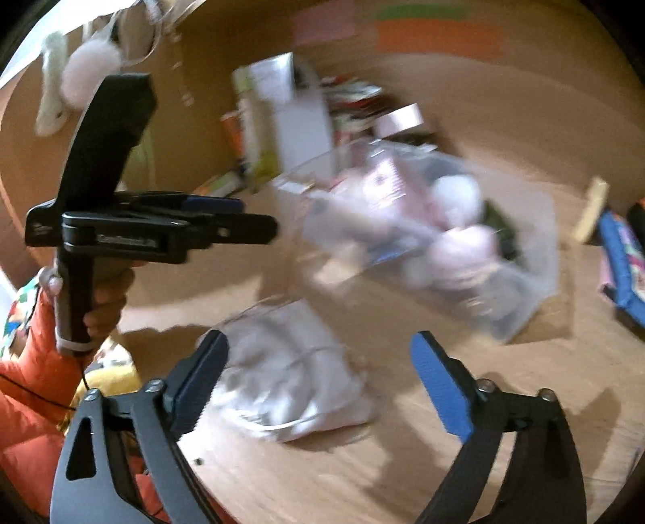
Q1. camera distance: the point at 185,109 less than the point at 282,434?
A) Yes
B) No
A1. B) No

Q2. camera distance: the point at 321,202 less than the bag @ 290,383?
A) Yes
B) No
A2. B) No

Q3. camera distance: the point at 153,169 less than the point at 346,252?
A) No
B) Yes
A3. A) No

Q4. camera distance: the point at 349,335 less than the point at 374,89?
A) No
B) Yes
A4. B) Yes

